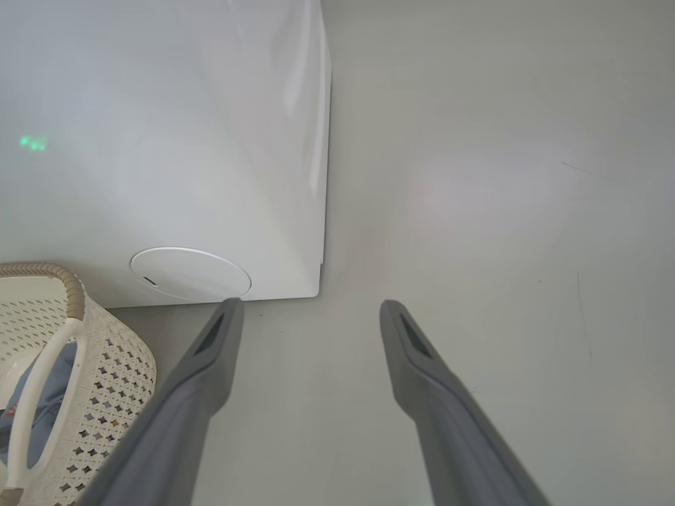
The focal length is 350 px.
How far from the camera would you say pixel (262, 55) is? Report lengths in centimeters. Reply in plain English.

From the lens, pixel (262, 55) is about 20.1 cm away.

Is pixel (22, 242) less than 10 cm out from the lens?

no

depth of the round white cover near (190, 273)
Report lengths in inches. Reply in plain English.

The distance between the lens and the round white cover near (190, 273) is 11.6 in.

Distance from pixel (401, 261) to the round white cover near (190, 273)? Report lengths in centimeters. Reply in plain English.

Measured in 3D, the distance from the round white cover near (190, 273) to pixel (401, 261) is 20.8 cm.

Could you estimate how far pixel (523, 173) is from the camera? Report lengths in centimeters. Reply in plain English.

Measured from the camera, pixel (523, 173) is 40.2 cm away.

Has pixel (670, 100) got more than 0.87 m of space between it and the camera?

no

